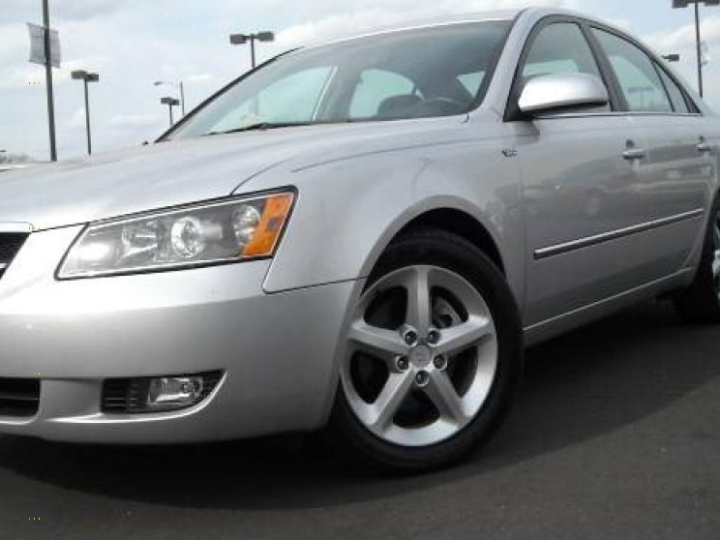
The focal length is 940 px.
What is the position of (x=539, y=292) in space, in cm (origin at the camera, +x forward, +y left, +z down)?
(344, -65, 8)

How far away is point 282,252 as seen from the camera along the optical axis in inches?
96.3

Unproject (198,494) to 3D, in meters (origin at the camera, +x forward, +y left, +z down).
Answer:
(2.75, 0.47, 0.65)

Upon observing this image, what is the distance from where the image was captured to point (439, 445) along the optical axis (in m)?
2.85

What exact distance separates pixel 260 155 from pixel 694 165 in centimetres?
280

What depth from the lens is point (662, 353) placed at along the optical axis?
4500 millimetres

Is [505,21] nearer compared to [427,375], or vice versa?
[427,375]

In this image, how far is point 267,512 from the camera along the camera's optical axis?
8.52 feet

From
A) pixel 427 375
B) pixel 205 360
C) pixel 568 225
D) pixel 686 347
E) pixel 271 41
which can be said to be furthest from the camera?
pixel 271 41

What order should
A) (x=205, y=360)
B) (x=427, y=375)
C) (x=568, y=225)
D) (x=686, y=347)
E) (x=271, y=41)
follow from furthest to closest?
(x=271, y=41), (x=686, y=347), (x=568, y=225), (x=427, y=375), (x=205, y=360)

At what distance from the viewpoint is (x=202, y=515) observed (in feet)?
8.51

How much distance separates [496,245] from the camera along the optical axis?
318cm

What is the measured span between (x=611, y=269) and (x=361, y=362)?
152cm

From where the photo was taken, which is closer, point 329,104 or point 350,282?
point 350,282

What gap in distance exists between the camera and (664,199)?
4.33 metres

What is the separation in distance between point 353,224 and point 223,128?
4.80ft

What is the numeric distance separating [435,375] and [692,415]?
113 cm

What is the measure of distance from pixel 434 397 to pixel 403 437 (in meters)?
0.16

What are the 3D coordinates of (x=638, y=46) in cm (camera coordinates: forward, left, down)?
(485, -142, -114)

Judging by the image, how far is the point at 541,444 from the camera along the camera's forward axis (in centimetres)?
313

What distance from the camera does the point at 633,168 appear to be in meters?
4.04

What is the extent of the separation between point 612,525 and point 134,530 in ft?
4.08
